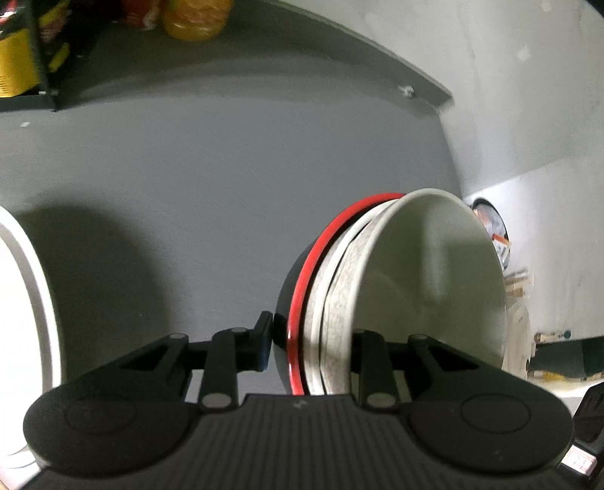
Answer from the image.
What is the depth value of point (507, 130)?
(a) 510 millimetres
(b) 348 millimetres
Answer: (a)
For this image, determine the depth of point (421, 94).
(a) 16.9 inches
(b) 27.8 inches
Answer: (a)
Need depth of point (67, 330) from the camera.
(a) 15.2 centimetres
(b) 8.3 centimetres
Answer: (a)
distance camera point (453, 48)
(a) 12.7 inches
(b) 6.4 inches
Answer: (a)
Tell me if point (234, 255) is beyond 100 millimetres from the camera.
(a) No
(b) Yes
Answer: (b)
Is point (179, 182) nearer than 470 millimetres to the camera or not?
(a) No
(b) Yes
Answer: (b)
